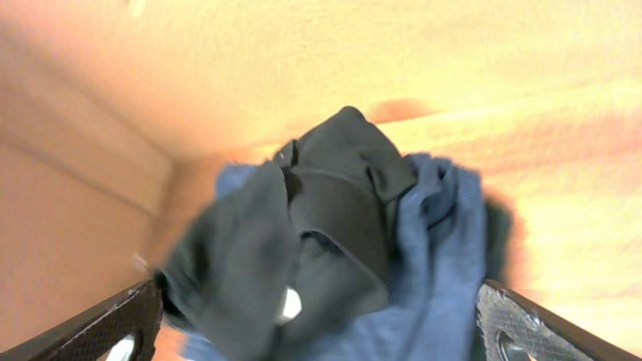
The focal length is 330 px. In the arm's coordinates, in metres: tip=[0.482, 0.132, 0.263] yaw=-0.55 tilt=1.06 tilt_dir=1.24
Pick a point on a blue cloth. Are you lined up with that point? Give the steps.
Blue cloth: pixel (419, 330)
Where the gripper would land if lowered vertically: (406, 348)
Gap right in the image ≈ 0.011 m
Gap up in the image ≈ 0.011 m
Image right, in the arm's axes = (cos(yaw), sin(yaw)) = (cos(-0.55), sin(-0.55)) = (0.853, -0.523)
Image up, in the arm's axes = (-sin(yaw), cos(yaw)) = (0.523, 0.853)
Move = gap right × image right + gap up × image up = 0.011 × (0.853, -0.523) + 0.011 × (0.523, 0.853) = (0.015, 0.004) m
Goal = tip + move = (0.482, 0.132) + (0.015, 0.004) = (0.497, 0.136) m
Length of the move = √(0.015² + 0.004²) = 0.016 m
Lined up (within 0.02 m)? 0.016 < 0.02, so yes
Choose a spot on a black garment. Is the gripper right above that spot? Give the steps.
Black garment: pixel (348, 169)
Where the gripper would land if lowered vertically: (406, 348)
Gap right in the image ≈ -0.023 m
Gap up in the image ≈ 0.127 m
Image right, in the arm's axes = (cos(yaw), sin(yaw)) = (cos(-0.55), sin(-0.55)) = (0.853, -0.523)
Image up, in the arm's axes = (-sin(yaw), cos(yaw)) = (0.523, 0.853)
Move = gap right × image right + gap up × image up = -0.023 × (0.853, -0.523) + 0.127 × (0.523, 0.853) = (0.047, 0.120) m
Goal = tip + move = (0.482, 0.132) + (0.047, 0.120) = (0.529, 0.252) m
Length of the move = √(0.047² + 0.120²) = 0.129 m
Lined up (within 0.02 m)? 0.129 ≥ 0.02, so no
